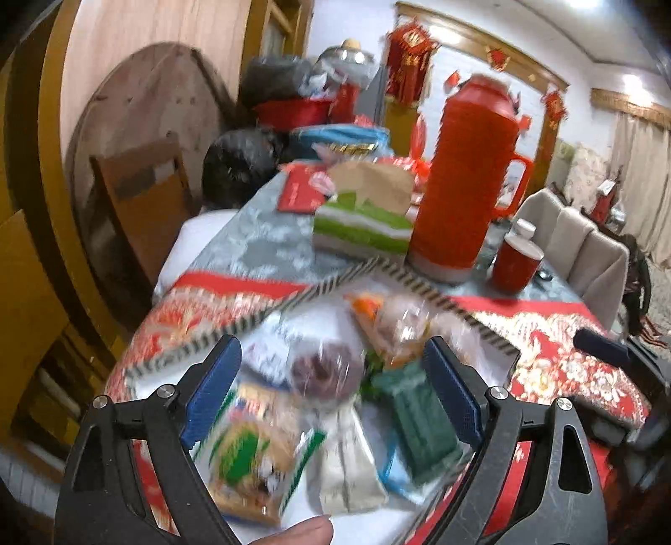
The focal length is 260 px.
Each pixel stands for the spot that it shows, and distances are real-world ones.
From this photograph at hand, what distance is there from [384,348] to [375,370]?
0.020m

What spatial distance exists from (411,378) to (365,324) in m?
0.081

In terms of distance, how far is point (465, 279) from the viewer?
405mm

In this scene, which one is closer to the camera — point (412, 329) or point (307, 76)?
point (412, 329)

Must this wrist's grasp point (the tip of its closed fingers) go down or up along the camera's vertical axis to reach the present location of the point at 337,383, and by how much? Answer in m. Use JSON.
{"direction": "down", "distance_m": 0.042}

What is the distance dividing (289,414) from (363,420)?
7.0 cm

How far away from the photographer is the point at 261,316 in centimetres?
24.0

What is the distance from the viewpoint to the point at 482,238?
1.208 feet

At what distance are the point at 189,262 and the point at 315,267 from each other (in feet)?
1.266

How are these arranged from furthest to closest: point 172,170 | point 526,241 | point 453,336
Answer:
point 172,170
point 526,241
point 453,336

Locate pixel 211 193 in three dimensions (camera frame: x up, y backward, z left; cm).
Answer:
(28.1, -80.1, 42.5)

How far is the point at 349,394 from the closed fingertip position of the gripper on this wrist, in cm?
7.4

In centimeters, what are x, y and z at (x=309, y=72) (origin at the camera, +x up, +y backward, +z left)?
(101.5, -101.1, 11.7)

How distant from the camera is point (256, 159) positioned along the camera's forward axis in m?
0.802

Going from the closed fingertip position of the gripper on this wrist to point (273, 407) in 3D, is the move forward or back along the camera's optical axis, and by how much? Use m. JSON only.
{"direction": "forward", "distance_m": 0.034}

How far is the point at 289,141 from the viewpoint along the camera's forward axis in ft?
3.900

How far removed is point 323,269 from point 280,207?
0.763ft

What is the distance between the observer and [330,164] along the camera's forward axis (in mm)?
873

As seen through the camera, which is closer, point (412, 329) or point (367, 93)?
point (412, 329)

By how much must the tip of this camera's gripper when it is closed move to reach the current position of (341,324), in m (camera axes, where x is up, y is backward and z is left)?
(-0.022, -0.153, -0.009)

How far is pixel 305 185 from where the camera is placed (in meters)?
0.673

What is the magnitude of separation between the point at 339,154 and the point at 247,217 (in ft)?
1.656

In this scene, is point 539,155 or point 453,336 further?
point 539,155

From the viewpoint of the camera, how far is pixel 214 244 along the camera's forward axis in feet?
1.334

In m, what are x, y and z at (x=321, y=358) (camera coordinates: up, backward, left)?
(-0.061, -0.180, 0.008)

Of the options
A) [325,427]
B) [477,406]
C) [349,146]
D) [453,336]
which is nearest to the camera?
[477,406]

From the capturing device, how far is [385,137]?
117.3cm
